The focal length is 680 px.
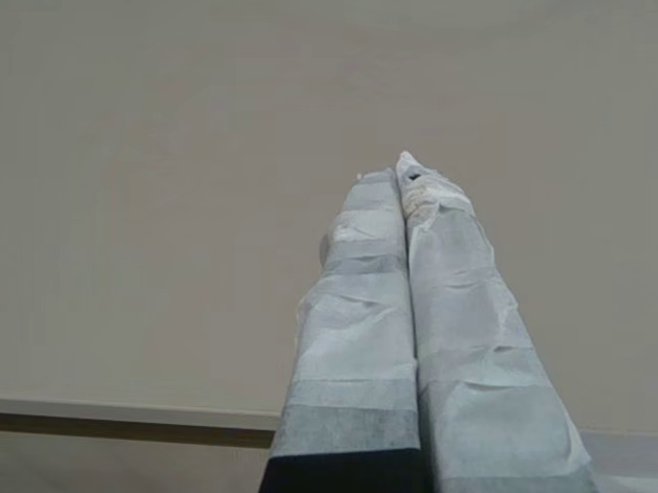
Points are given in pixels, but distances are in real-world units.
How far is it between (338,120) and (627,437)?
0.165m

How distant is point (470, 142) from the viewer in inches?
11.10

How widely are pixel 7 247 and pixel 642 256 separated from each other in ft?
0.798

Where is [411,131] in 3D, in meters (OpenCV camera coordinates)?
(0.035, -0.049, 0.286)

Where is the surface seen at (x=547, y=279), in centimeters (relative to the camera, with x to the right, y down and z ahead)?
(8.1, 1.2, 25.0)

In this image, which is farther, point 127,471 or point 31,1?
point 31,1

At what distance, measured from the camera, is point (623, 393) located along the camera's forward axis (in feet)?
0.747

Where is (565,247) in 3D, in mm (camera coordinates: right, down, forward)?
(91, 0, 256)

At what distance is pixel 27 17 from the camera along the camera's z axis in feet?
1.069

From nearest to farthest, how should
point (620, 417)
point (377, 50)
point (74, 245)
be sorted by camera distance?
point (620, 417) → point (74, 245) → point (377, 50)

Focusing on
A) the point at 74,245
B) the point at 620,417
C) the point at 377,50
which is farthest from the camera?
the point at 377,50

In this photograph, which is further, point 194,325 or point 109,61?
point 109,61

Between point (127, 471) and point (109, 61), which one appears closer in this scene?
point (127, 471)

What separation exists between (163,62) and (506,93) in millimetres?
156

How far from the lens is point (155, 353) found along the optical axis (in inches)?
9.43

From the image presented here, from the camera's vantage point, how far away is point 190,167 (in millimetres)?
279

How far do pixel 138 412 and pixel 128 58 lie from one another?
16.7 cm

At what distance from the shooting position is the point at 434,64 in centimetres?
30.5

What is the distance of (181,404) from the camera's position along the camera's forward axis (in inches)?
9.09

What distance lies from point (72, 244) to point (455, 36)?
19.3cm

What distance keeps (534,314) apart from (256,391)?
0.103 m

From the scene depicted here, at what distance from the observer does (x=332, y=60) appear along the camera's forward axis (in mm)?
307

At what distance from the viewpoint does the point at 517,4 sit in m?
0.323
